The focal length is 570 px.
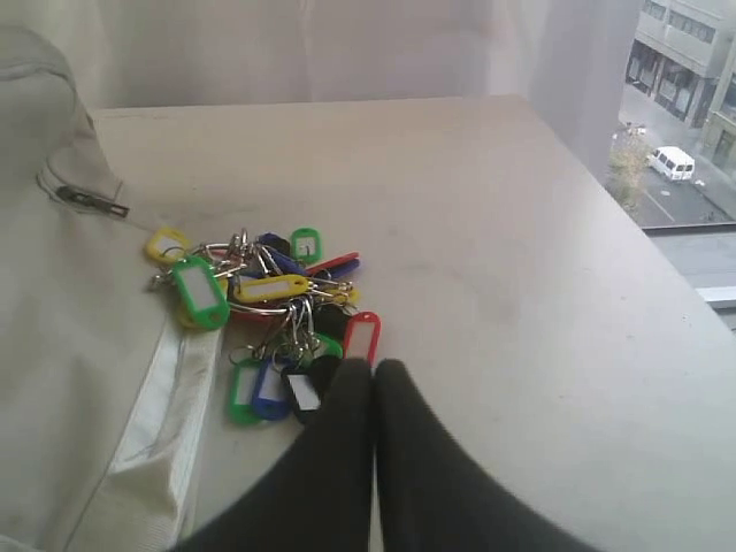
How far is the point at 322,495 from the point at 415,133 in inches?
22.87

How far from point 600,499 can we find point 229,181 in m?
0.405

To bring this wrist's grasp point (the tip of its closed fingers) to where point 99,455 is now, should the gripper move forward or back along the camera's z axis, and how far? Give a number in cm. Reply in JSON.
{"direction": "forward", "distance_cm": 12.2}

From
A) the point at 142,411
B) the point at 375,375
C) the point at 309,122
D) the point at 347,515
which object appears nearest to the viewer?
the point at 347,515

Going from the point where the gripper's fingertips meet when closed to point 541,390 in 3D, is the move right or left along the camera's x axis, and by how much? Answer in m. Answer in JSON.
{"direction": "right", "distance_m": 0.099}

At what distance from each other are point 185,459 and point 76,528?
0.049m

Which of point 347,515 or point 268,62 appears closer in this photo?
point 347,515

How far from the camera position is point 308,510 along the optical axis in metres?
0.067

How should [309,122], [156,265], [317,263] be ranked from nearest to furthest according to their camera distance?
1. [156,265]
2. [317,263]
3. [309,122]

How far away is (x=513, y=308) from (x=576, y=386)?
2.83 inches

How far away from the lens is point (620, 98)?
0.772m

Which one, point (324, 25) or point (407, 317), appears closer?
point (407, 317)

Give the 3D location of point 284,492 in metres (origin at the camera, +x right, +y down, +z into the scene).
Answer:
(-0.010, 0.030, 0.072)

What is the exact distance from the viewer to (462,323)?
0.375 meters

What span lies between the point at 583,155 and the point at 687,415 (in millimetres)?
571

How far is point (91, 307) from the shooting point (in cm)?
29.5

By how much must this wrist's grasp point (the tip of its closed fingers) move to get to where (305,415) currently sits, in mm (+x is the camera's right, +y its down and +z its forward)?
(-35, 54, 185)

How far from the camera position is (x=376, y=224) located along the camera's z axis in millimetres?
475

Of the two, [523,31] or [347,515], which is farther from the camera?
[523,31]

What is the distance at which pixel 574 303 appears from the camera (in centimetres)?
39.1

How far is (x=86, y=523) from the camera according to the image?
8.94 inches

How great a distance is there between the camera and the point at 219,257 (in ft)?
1.306

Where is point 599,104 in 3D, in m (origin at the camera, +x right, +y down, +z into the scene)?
(0.316, -0.202, 0.775)

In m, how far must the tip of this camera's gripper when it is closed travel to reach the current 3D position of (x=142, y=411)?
0.186

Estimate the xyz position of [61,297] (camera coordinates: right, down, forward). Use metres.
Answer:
(-0.156, 0.023, 0.292)

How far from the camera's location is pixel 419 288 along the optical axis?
405 mm

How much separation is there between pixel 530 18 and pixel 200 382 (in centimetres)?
62.8
